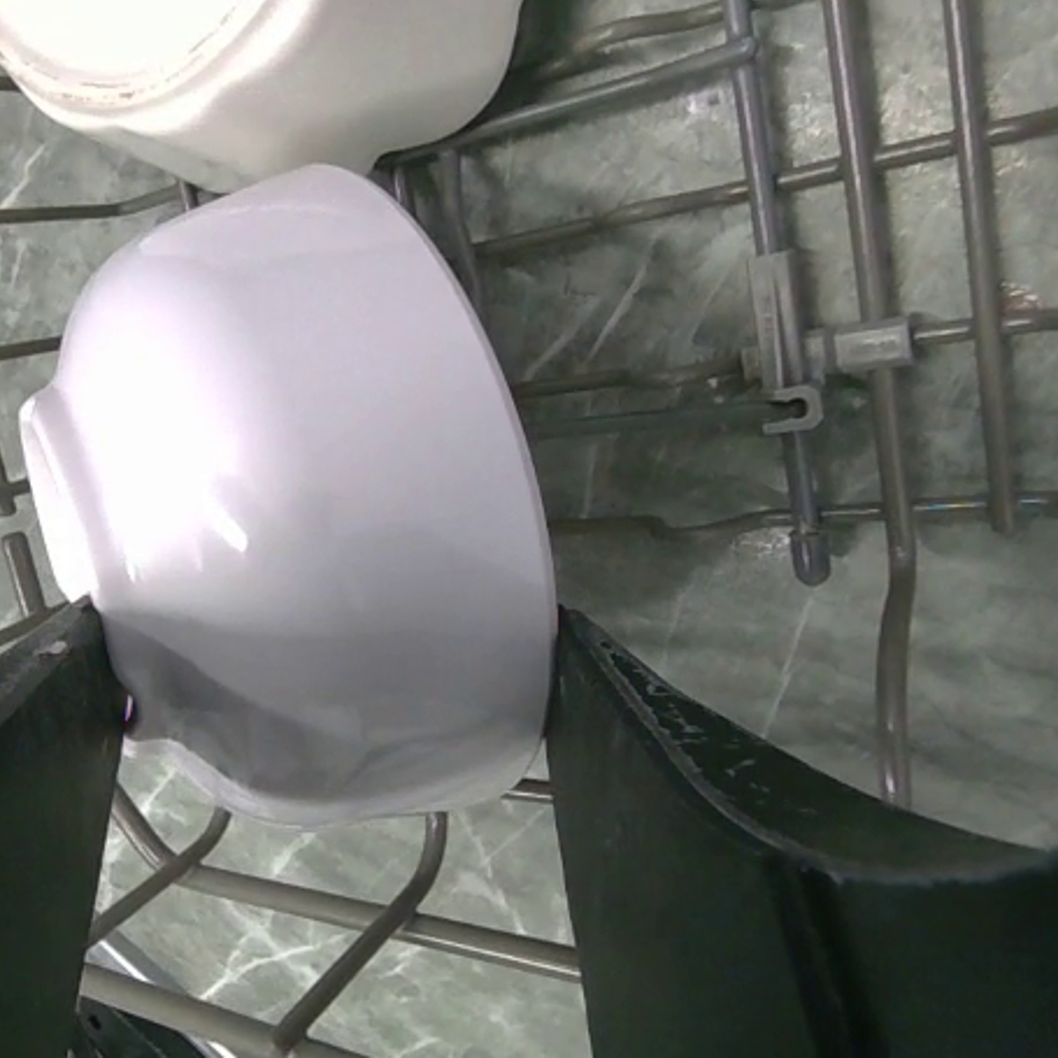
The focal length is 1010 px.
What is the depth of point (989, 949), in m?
0.045
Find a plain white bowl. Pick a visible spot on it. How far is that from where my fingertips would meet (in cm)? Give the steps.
Where the fingertips would meet: pixel (344, 624), depth ~ 14.9 cm
Plain white bowl: pixel (282, 463), depth ~ 12.0 cm
Ahead = object depth - fingertip depth = 12.0 - 14.9 = -2.9 cm
Right of the fingertips ~ -0.6 cm
Down from the fingertips ~ -2.2 cm
Total distance = sqrt(ahead**2 + right**2 + down**2) = sqrt((-2.9)**2 + (-0.6)**2 + (-2.2)**2) = 3.7 cm
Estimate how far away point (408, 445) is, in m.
0.123
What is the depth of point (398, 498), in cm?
12.2
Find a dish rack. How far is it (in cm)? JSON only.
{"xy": [803, 359], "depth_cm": 16.9}
